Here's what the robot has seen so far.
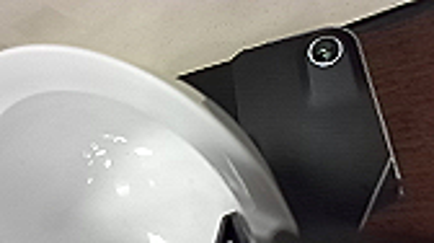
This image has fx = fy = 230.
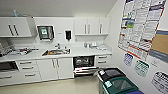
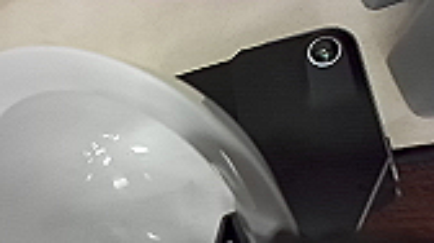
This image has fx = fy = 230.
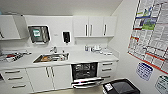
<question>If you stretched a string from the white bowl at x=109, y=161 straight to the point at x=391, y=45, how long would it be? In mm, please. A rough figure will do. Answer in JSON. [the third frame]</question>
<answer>{"result_mm": 729}</answer>
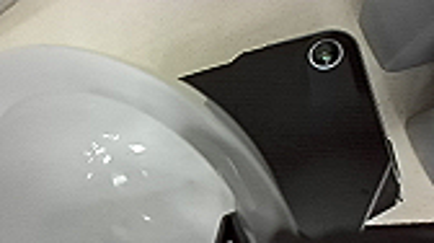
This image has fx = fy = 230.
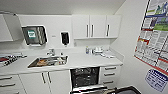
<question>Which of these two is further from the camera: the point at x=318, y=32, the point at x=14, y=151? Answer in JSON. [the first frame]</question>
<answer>{"result": "point at x=318, y=32"}</answer>
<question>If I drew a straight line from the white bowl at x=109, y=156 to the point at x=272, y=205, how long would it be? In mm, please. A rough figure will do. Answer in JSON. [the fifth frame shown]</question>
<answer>{"result_mm": 122}</answer>
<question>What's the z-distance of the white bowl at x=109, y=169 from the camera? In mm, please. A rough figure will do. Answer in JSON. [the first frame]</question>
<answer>{"result_mm": 172}</answer>
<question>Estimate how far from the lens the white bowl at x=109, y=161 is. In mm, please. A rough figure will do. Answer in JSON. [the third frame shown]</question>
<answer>{"result_mm": 171}</answer>
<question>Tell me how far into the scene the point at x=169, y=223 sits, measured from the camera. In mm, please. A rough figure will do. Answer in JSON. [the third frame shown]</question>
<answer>{"result_mm": 174}</answer>
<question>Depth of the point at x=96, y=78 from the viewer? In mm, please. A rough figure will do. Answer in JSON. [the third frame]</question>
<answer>{"result_mm": 129}</answer>
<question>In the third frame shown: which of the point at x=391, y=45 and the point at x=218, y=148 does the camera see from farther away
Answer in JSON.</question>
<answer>{"result": "point at x=391, y=45"}</answer>
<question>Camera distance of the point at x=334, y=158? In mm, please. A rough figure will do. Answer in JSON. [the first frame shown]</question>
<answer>{"result_mm": 368}</answer>
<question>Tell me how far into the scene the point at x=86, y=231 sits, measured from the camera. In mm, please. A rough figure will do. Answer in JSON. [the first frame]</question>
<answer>{"result_mm": 165}</answer>
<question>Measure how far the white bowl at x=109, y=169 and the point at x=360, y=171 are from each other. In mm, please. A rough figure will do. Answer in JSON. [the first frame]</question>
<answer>{"result_mm": 341}</answer>
